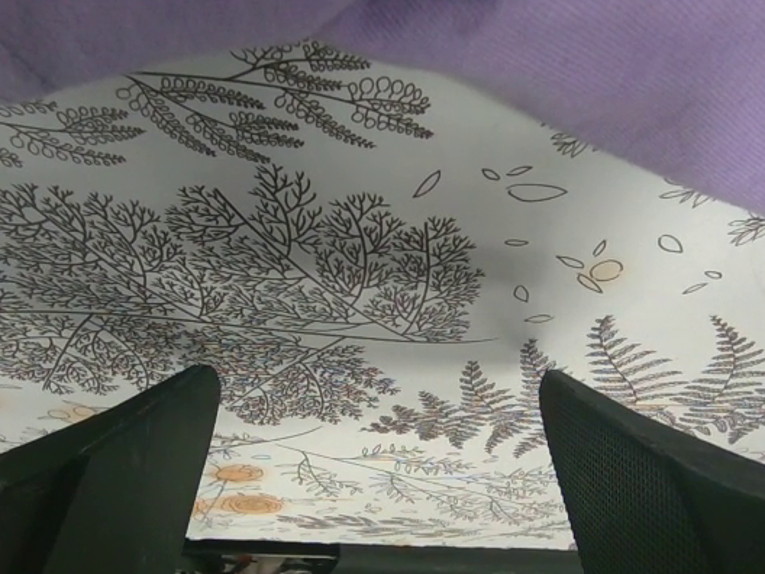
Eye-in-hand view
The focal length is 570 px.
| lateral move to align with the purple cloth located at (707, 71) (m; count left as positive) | -0.052 |
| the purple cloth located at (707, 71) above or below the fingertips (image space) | above |
